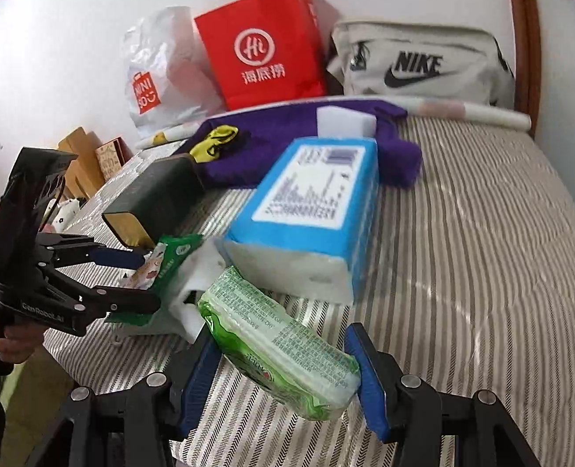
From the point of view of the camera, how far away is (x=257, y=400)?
0.153 meters

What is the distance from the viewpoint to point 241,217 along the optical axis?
196 millimetres

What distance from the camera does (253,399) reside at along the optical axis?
15.4cm

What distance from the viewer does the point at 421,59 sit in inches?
14.38

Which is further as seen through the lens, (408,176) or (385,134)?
(385,134)

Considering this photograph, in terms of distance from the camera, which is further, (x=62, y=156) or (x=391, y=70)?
(x=391, y=70)

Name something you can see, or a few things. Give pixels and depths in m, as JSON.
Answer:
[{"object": "green tissue pack", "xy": [278, 347], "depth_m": 0.092}, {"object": "grey bag", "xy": [419, 65], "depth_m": 0.370}, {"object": "striped bed", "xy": [477, 267], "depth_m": 0.184}, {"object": "red bag", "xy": [261, 56], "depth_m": 0.474}]

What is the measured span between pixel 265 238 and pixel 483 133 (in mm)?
423

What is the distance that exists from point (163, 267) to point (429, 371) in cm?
20.9

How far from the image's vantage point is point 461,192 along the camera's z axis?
0.254 metres

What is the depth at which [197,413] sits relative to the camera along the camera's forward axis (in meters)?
0.067

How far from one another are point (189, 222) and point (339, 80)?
0.418m

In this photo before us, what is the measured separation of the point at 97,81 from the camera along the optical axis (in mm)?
681

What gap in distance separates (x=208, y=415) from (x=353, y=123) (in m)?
0.332

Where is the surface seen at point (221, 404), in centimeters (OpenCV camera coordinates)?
(-4.6, 11.6, 15.4)

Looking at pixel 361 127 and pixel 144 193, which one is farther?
pixel 361 127

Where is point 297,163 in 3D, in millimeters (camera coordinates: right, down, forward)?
(9, -63, 235)

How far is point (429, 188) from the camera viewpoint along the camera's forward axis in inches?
10.51
